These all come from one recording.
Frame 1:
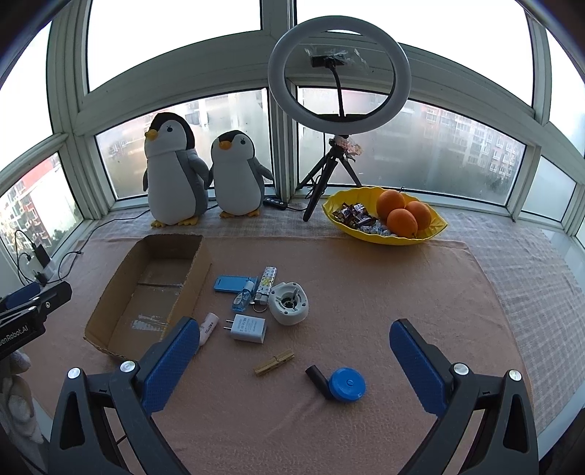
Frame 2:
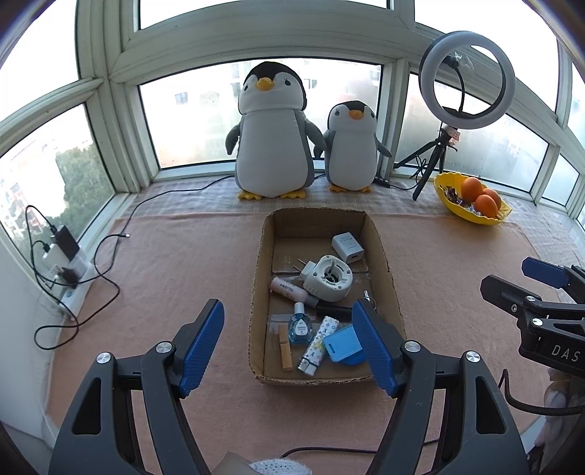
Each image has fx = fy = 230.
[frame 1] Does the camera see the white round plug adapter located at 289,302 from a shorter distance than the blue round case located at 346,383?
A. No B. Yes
A
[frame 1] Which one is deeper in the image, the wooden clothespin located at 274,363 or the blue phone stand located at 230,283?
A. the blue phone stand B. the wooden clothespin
A
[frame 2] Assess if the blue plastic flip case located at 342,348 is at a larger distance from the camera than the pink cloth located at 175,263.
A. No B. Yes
A
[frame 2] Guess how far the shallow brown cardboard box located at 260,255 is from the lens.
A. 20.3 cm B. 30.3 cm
B
